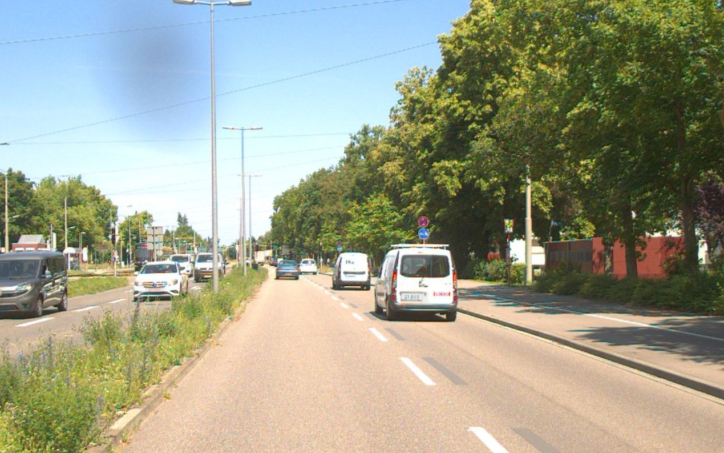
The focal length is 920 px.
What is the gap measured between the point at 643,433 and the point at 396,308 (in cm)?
1389

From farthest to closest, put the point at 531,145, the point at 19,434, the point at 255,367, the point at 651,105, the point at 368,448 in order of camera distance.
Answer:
the point at 531,145
the point at 651,105
the point at 255,367
the point at 368,448
the point at 19,434

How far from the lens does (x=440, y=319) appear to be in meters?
23.5

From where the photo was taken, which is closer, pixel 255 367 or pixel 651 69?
pixel 255 367

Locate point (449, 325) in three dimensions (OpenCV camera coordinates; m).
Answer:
(2.01, 2.15, 21.16)

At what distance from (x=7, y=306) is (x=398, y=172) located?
5591 centimetres

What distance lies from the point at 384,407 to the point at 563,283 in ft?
84.5

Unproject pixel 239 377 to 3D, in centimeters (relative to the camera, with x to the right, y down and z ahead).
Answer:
(-157, 186, 1180)

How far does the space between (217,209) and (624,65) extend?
11962 mm

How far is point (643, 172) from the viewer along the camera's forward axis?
87.7 feet

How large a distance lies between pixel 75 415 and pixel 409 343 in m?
10.9

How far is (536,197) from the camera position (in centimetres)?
5402

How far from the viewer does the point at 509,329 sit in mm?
20018

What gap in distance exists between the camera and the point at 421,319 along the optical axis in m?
23.3

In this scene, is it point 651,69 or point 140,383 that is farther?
point 651,69

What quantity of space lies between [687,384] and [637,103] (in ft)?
41.6

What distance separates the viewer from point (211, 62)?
27241mm

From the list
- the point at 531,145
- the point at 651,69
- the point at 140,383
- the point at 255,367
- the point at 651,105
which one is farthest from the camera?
the point at 531,145

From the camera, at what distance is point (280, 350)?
50.2 ft

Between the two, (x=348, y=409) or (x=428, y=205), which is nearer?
(x=348, y=409)

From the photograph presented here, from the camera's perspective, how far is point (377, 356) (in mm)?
14499

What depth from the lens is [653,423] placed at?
8.89 meters

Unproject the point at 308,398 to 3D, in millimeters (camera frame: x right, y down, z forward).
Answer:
(-593, 1811, 10137)
